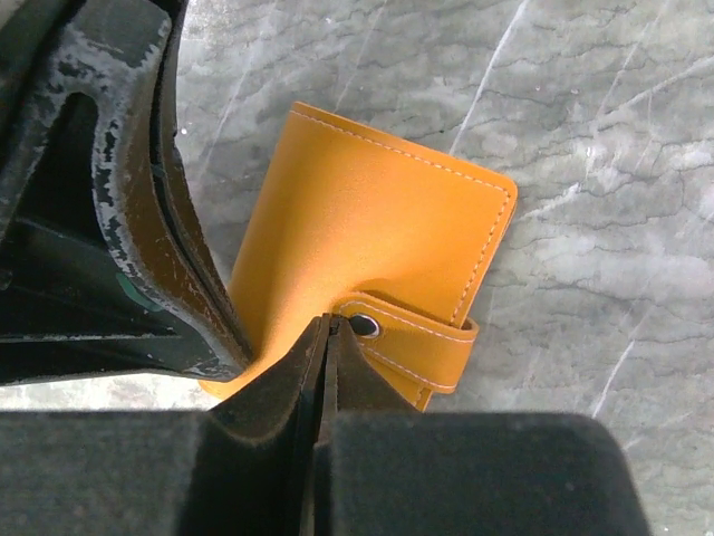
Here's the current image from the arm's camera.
the depth at the spot at (x=376, y=231)? (Unit: centimeters) A rough figure will do.

approx. 14 centimetres

depth from camera for the spot at (x=285, y=69)
(Unit: centimeters) A rough figure will do.

approx. 16 centimetres

How far does the spot at (x=705, y=402) lie from the point of view of this shot? (Unit: centimeters) A rough figure will do.

approx. 15 centimetres

What distance separates the spot at (x=447, y=392) from the camera? (Unit: centimeters) A rough figure will do.

approx. 15 centimetres

Is the spot at (x=51, y=356) nearer the camera than the spot at (x=706, y=414), or is it the reverse?

the spot at (x=51, y=356)

how far away is the spot at (x=706, y=414) from the spot at (x=537, y=239)
(Unit: centimeters) A rough figure will do.

approx. 7 centimetres

Give an estimate of the distance between the spot at (x=705, y=402) and the spot at (x=51, y=356). (Unit: centimeters) A rough figure will do.

approx. 19 centimetres

